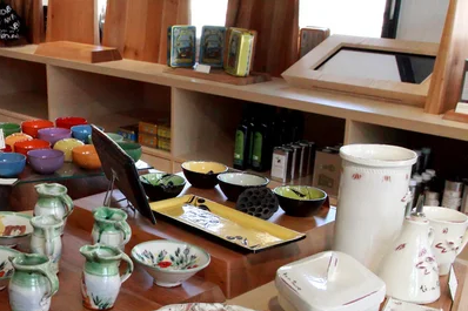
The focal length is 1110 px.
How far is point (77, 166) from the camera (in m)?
2.504
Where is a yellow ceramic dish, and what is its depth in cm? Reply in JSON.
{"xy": [226, 223], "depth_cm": 215.8}
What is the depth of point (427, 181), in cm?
296.4
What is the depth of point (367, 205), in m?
1.946
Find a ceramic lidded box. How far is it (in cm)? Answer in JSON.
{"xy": [329, 293], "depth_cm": 180.5}
